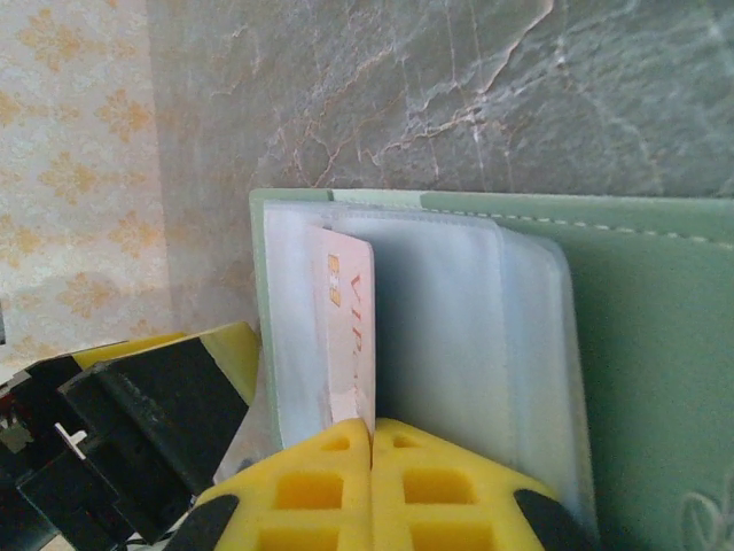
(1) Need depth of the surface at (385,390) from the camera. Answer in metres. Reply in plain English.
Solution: In camera coordinates, the surface at (385,390) has a depth of 0.11 m.
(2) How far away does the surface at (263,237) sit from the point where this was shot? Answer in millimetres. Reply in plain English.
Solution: In camera coordinates, the surface at (263,237) has a depth of 164 mm.
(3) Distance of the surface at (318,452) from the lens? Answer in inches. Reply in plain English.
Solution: The surface at (318,452) has a depth from the camera of 3 in.
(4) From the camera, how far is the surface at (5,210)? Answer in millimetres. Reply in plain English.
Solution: Along the camera's viewing axis, the surface at (5,210) is 488 mm out.
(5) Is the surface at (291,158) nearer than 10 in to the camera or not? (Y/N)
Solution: Y.
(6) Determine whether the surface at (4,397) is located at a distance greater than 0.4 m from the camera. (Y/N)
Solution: N.
